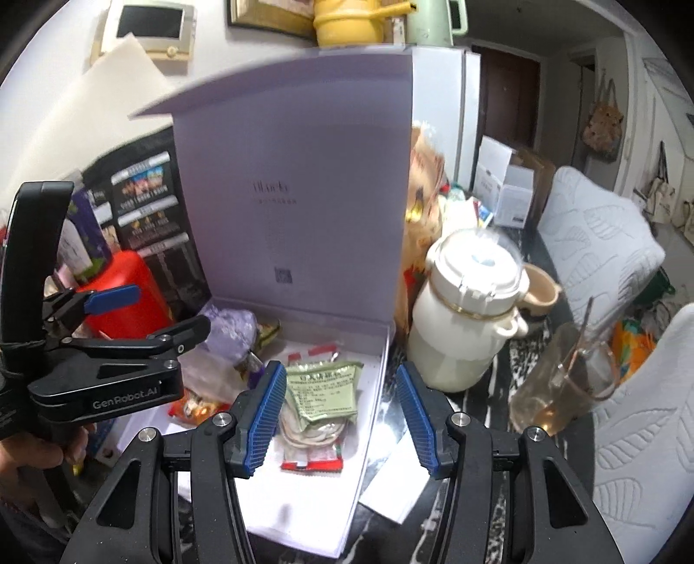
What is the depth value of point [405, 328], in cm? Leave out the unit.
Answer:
27.4
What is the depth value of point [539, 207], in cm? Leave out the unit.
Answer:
56.6
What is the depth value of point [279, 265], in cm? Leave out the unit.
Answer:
25.4
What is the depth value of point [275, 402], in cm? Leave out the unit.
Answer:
9.8
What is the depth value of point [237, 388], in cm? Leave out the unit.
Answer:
23.9
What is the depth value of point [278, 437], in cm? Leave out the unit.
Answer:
23.3
